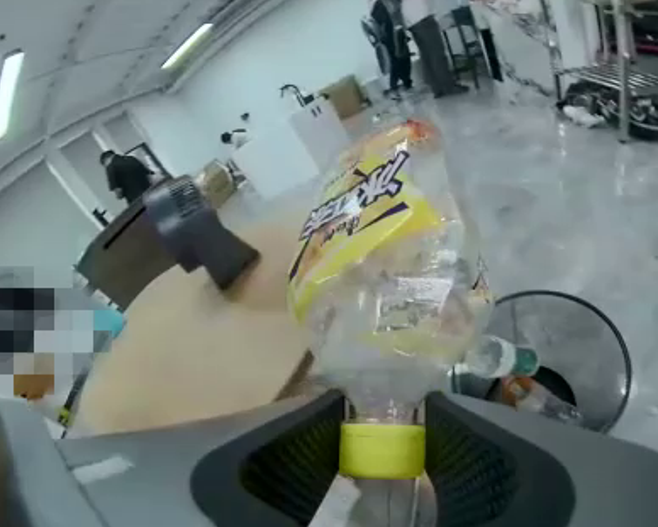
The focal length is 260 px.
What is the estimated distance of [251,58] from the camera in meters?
3.98

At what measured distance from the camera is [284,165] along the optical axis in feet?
7.27

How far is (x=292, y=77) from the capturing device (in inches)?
161.66

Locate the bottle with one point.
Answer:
(379,277)

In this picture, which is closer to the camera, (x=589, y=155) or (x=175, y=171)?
(x=589, y=155)

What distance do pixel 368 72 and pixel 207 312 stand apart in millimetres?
4780

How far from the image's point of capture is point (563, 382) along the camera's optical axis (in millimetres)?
365

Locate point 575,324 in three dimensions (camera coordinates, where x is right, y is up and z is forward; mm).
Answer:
(560, -145, 405)

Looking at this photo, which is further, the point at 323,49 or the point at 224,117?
the point at 224,117

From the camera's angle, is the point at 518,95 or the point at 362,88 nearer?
the point at 518,95

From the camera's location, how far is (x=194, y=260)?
38.8 centimetres

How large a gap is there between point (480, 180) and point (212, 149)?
5811 mm

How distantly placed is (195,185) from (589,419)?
2.670 ft

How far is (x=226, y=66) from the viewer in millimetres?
4158

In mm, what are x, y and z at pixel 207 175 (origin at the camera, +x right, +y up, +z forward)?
(-1904, 1339, 3824)

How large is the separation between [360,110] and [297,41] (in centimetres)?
170.2

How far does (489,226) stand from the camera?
74.8 cm

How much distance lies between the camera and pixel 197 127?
5.01m
